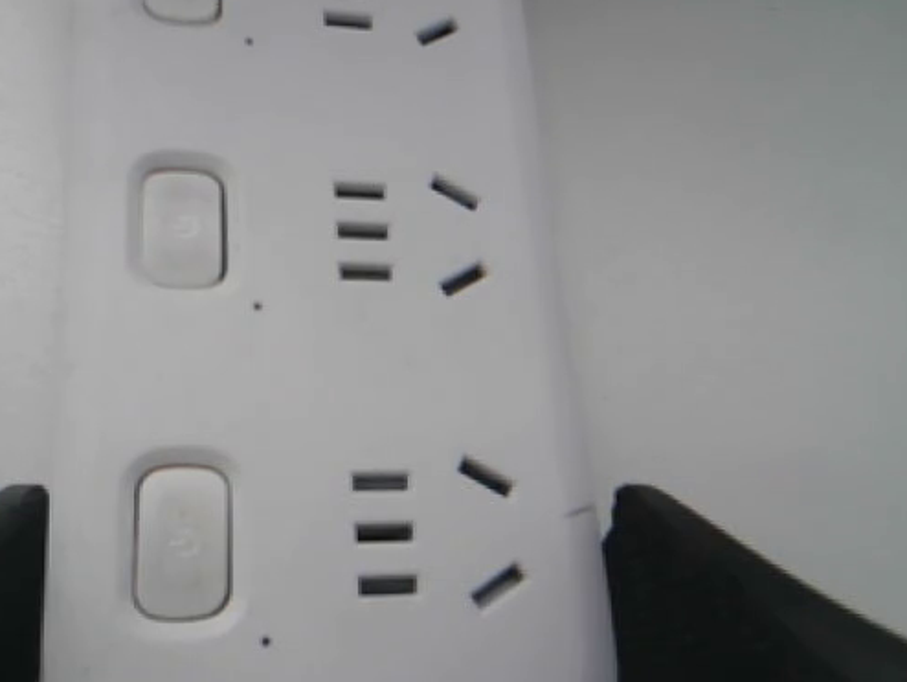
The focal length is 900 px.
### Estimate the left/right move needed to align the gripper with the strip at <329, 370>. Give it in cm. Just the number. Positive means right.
-0.1

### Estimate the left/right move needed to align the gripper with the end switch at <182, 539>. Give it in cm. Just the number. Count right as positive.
-1.9

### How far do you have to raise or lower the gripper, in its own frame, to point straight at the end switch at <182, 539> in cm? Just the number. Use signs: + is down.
-1.3

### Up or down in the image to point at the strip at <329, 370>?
up

